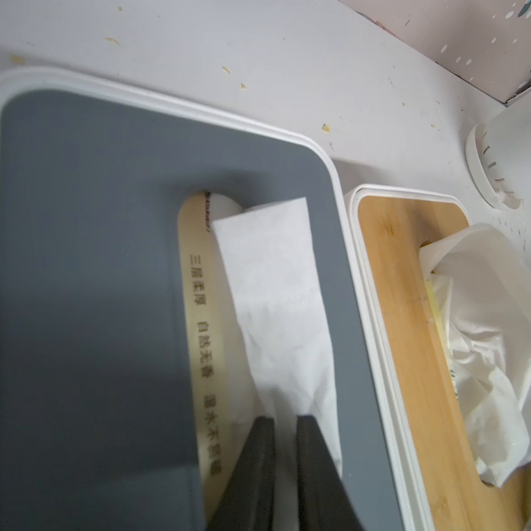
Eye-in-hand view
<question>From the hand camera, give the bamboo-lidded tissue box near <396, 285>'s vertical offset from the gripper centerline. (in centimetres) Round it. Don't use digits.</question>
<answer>Up by one centimetre</answer>
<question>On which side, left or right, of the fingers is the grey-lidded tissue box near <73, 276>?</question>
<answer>Left</answer>
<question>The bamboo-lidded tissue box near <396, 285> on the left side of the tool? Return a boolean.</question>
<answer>False</answer>
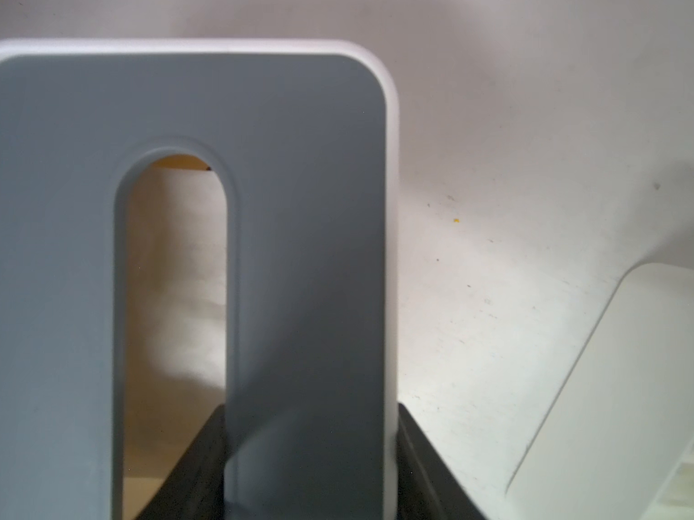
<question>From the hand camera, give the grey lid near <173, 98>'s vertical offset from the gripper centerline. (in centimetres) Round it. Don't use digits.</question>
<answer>Up by eight centimetres</answer>
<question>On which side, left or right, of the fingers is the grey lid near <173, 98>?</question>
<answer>Left</answer>
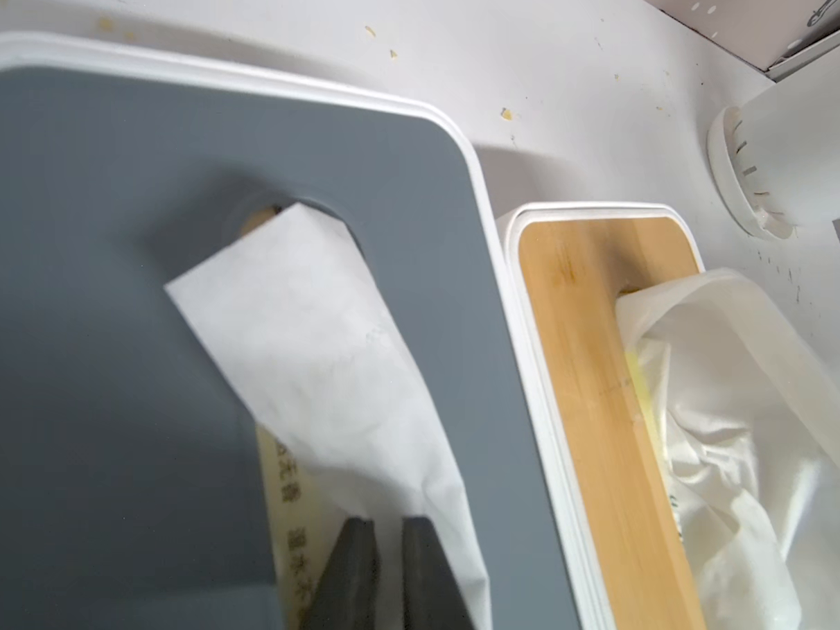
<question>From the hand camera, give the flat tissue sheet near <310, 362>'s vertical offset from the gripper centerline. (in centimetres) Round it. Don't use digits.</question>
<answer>Up by three centimetres</answer>
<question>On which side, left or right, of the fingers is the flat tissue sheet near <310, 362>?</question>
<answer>Left</answer>
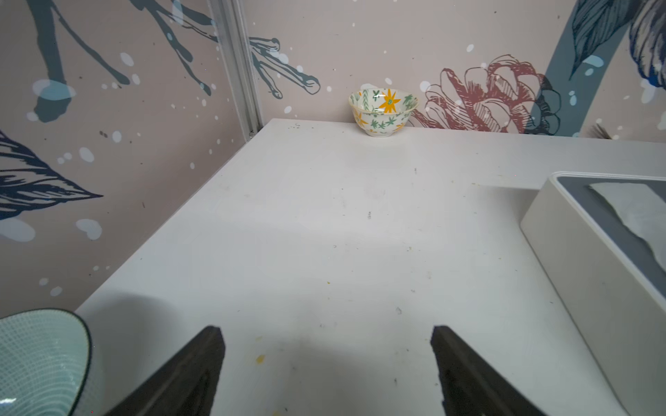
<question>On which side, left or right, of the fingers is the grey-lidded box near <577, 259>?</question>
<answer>Right</answer>
